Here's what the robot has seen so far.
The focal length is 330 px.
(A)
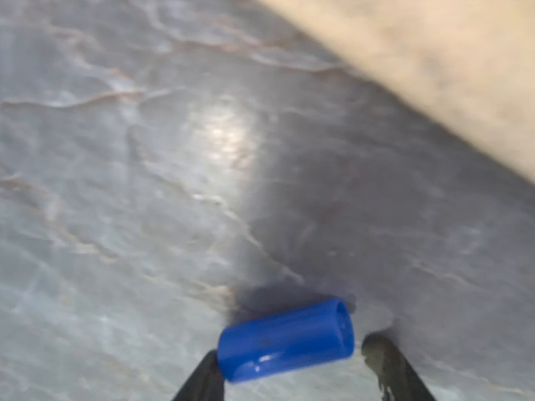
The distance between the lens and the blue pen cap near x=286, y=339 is 3.3 inches.
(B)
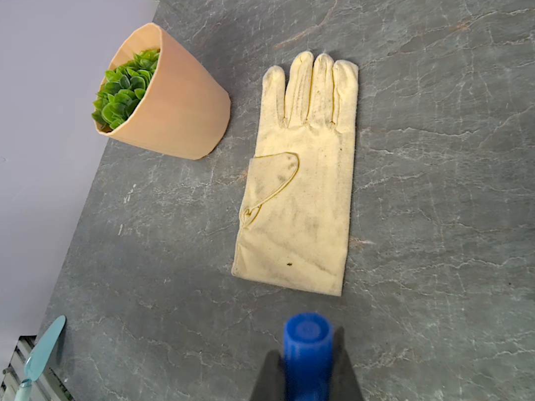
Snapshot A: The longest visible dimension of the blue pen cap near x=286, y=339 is 1.4 inches.
